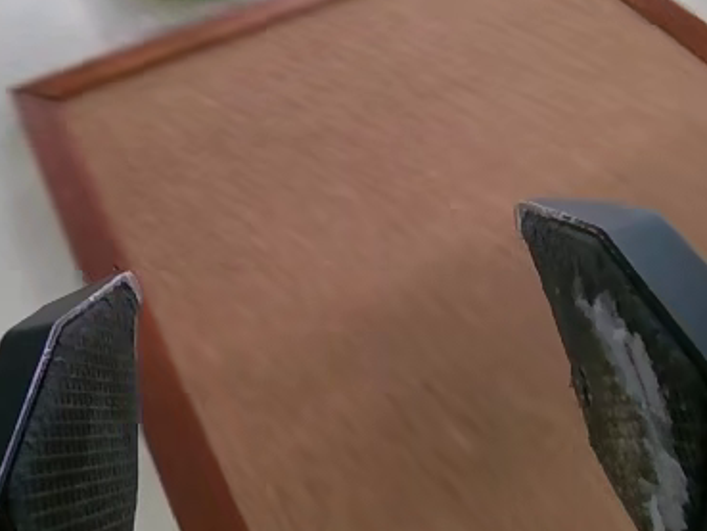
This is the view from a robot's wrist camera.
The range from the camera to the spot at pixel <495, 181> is 0.30 m.
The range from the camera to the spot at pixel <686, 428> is 0.07 m.
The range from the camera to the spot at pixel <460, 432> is 0.24 m.
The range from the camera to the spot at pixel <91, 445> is 0.08 m.
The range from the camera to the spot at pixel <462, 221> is 0.29 m.
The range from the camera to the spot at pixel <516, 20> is 0.37 m.
